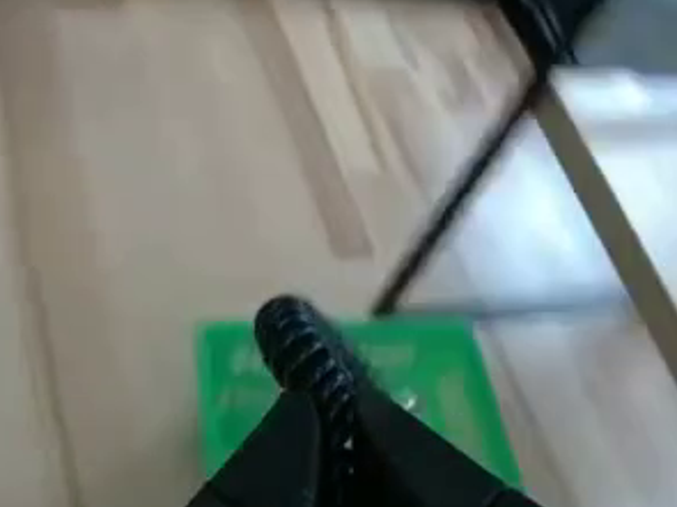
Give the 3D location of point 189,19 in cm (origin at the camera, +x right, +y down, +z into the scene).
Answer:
(-8.6, -13.2, 43.0)

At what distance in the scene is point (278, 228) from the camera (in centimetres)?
36.7

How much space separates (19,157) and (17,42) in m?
0.07

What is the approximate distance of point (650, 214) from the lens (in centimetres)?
23.1

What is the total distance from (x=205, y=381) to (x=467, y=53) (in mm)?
344

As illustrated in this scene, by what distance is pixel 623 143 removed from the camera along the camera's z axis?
0.25 m

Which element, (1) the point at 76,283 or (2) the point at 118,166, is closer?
(1) the point at 76,283

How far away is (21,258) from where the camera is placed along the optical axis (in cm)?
30.4

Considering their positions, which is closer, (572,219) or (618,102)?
(618,102)

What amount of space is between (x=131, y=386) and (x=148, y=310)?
36 mm

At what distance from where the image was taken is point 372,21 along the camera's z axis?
49.4 cm

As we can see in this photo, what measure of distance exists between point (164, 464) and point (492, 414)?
126 millimetres

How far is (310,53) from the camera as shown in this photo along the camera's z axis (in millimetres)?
453

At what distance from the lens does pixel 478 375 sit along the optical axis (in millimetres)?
288

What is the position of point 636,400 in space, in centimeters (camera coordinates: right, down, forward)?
(15.2, 7.6, 39.2)

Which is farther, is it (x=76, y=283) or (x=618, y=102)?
(x=76, y=283)

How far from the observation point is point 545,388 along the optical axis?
373mm
